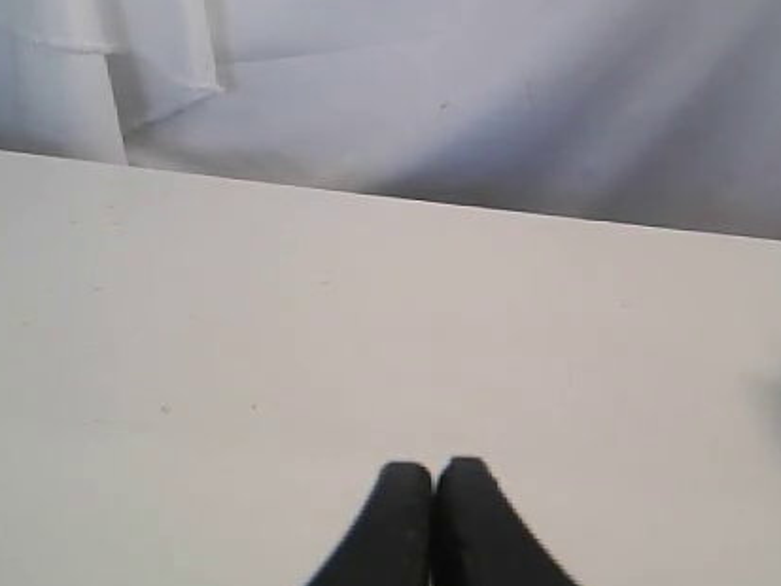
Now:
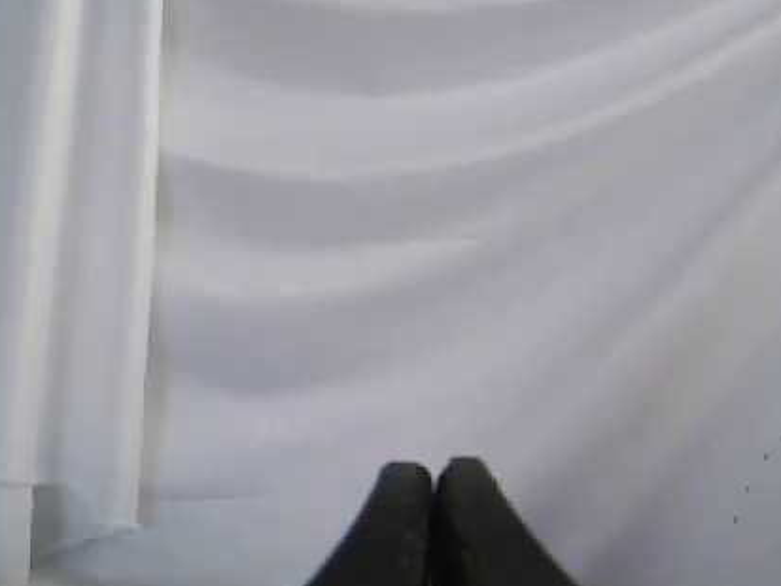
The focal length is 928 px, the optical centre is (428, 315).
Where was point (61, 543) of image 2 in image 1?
[148, 115]
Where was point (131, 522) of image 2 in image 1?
[213, 84]
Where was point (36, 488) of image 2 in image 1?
[109, 57]
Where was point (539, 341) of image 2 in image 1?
out of view
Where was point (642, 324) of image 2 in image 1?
out of view
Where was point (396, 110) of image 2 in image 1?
out of view
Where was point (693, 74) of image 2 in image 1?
out of view
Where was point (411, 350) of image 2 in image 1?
out of view
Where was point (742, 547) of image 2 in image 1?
out of view
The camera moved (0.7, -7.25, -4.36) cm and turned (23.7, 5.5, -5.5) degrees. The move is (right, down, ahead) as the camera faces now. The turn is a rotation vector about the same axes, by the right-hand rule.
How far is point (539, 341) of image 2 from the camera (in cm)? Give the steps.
Same point in image 1: out of view, so can't triangulate
Depth ≈ 88.7 cm
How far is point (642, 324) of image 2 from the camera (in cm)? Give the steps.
Same point in image 1: out of view, so can't triangulate
Depth ≈ 88.6 cm
